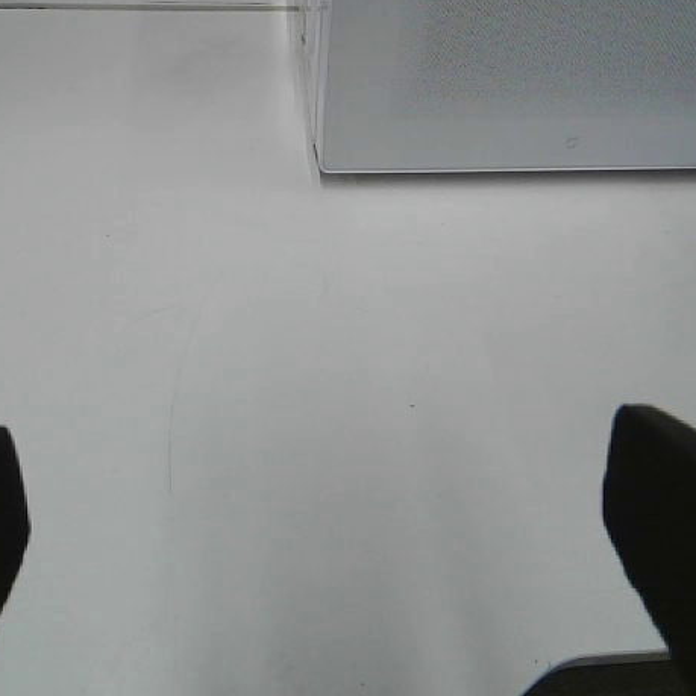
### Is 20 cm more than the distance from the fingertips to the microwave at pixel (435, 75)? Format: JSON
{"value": false}

